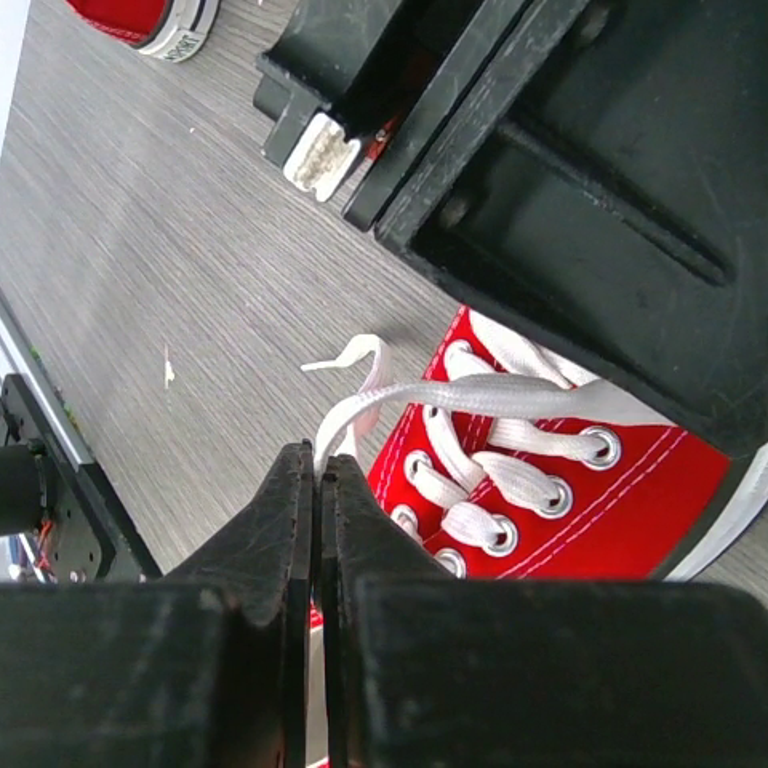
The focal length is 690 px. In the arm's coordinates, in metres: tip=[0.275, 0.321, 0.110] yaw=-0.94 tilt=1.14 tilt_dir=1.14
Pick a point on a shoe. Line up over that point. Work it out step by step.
Shoe: at (535, 476)
Where the gripper would land: (444, 455)
Offset right in the image ≈ 0.026 m
Offset up in the image ≈ -0.003 m
Image right, in the arm's axes = (cos(yaw), sin(yaw)) = (cos(-0.94), sin(-0.94)) = (0.590, -0.808)
Image up, in the arm's axes = (-sin(yaw), cos(yaw)) = (0.808, 0.590)
Move = offset right · image right + offset up · image up = 0.026 · (0.590, -0.808) + (-0.003) · (0.808, 0.590) = (0.013, -0.023) m
Goal = tip + move = (0.275, 0.321) + (0.013, -0.023) = (0.288, 0.298) m
Length of the move = √(0.013² + (-0.023)²) = 0.026 m
Already lined up (within 0.02 m)? 0.026 ≥ 0.02, so no
